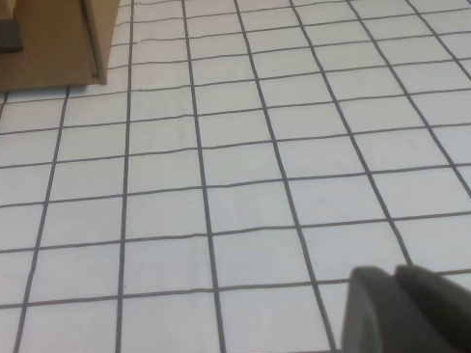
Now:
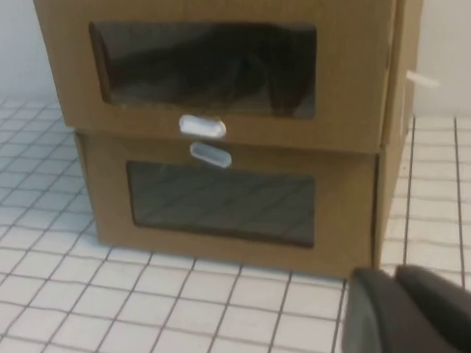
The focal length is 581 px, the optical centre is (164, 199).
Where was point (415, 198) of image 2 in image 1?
[139, 3]
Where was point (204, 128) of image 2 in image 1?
out of view
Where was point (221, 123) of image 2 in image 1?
out of view
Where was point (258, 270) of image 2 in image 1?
out of view
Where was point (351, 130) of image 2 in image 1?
out of view
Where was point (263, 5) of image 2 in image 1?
out of view
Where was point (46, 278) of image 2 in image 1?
out of view
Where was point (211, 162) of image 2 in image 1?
out of view
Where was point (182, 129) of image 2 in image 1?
out of view
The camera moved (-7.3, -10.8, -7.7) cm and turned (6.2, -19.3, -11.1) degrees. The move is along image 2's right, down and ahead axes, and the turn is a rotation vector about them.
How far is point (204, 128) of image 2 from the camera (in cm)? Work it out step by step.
In image 1: out of view, so can't triangulate
Depth ≈ 47.9 cm
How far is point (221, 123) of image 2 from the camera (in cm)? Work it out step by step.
In image 1: out of view, so can't triangulate
Depth ≈ 47.8 cm
